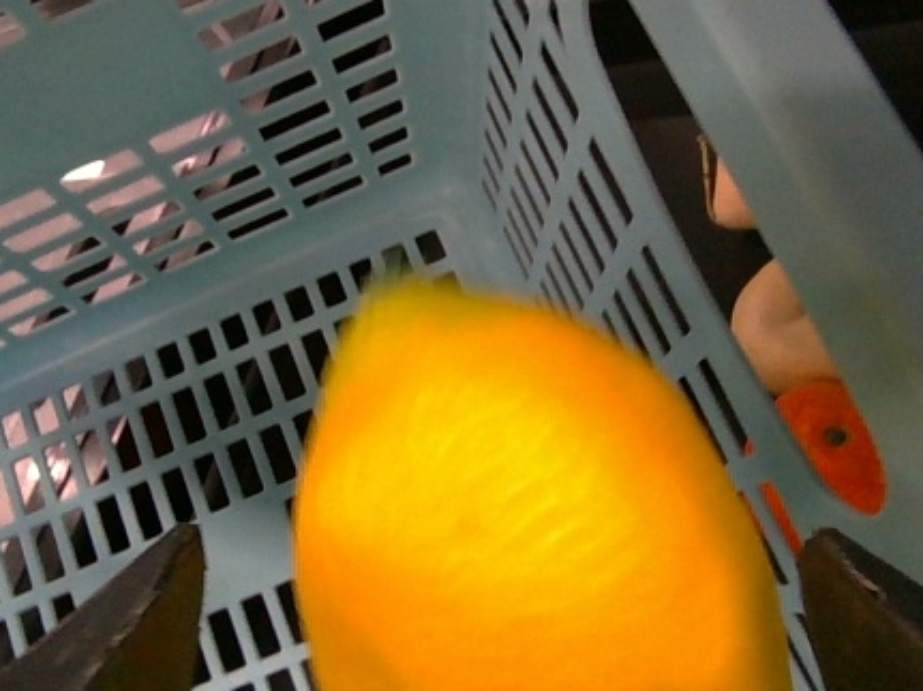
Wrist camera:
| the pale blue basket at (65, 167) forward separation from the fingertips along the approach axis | 16.5 cm |
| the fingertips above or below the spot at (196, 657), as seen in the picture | above |
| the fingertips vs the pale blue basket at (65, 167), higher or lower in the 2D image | lower |
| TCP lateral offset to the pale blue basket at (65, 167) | left by 11.3 cm |
